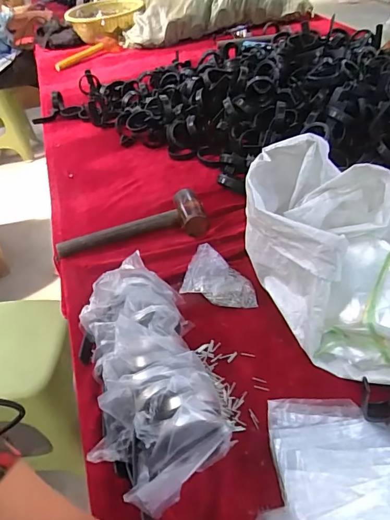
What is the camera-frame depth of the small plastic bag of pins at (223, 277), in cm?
68.3
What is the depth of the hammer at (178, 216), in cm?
80.1
